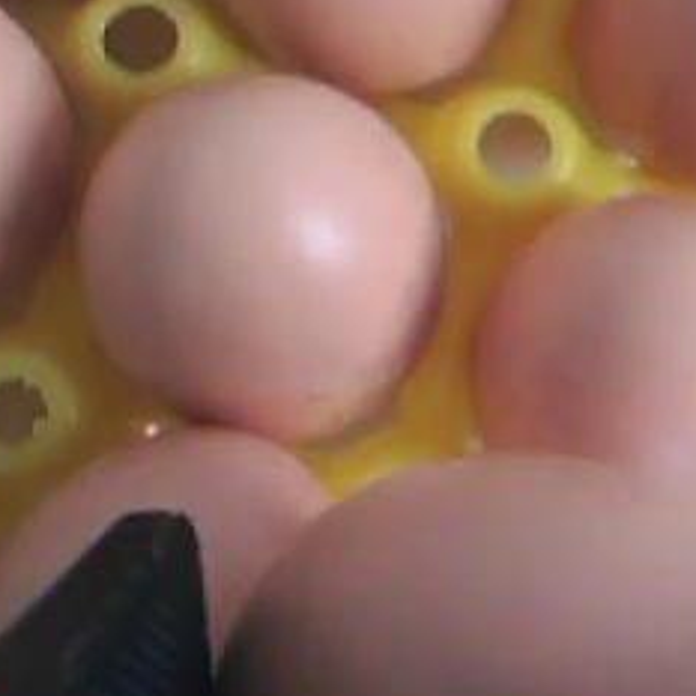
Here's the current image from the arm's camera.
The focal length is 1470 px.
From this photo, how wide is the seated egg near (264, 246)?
approximately 4.2 centimetres
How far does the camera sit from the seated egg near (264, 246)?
approximately 15.7 centimetres
